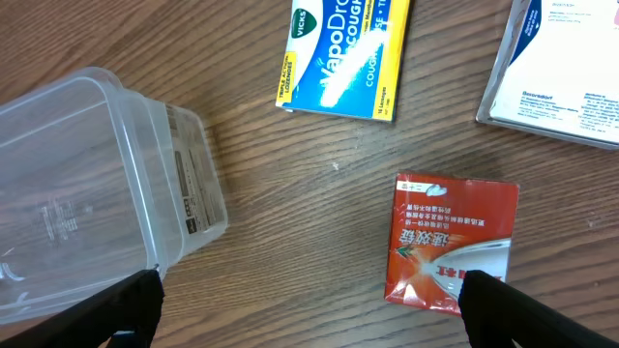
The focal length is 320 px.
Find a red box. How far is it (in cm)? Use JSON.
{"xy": [450, 241], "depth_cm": 19.6}
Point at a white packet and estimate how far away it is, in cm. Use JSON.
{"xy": [560, 67], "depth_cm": 16.7}
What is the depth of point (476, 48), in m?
0.211
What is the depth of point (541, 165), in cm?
20.5
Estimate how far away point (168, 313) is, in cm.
29.3
